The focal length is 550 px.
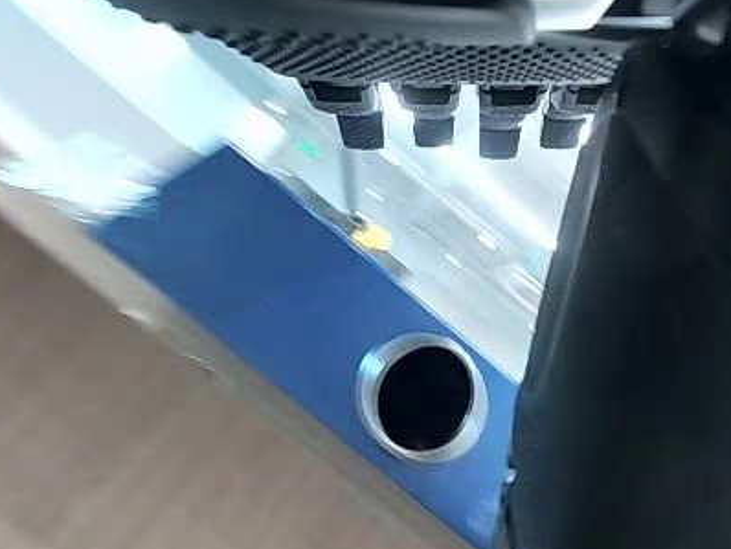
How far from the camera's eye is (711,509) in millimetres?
51

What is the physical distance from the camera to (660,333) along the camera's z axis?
4.8 cm

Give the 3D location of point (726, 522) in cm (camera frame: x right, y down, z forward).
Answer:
(3.6, 2.5, 5.1)

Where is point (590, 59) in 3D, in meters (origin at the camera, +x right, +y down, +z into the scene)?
(0.030, -0.029, 0.068)

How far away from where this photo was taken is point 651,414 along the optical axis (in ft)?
0.167

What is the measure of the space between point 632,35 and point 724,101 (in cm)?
2.3

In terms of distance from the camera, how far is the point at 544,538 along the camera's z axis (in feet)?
0.217

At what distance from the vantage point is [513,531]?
75 millimetres

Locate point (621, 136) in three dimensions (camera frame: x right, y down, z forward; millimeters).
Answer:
(24, -13, 47)

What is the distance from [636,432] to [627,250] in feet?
0.062

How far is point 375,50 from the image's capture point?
0.071 m

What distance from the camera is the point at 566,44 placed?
0.064m

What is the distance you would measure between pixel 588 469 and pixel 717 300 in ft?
0.080

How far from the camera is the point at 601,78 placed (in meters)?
0.076

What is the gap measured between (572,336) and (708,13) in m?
0.034

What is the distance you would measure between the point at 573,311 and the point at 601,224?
0.034 ft

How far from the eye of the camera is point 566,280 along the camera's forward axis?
0.058 meters
